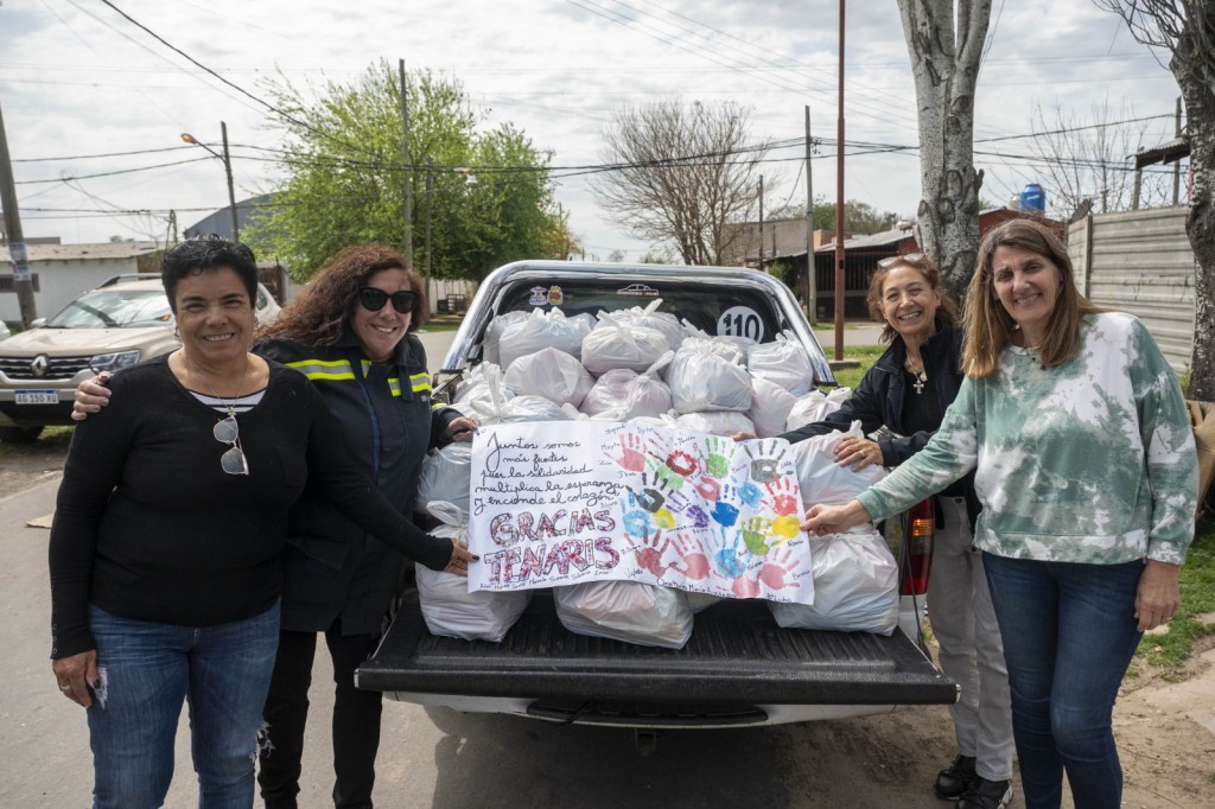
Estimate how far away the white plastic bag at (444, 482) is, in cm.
285.9
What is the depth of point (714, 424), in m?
3.57
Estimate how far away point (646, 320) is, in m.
4.60
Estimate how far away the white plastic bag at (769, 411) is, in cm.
387.5
